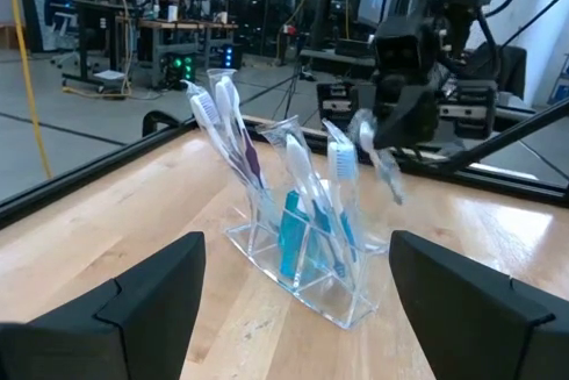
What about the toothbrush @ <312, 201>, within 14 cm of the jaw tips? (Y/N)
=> N
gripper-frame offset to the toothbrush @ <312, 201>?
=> right 3.5 cm, down 7.8 cm, forward 21.2 cm
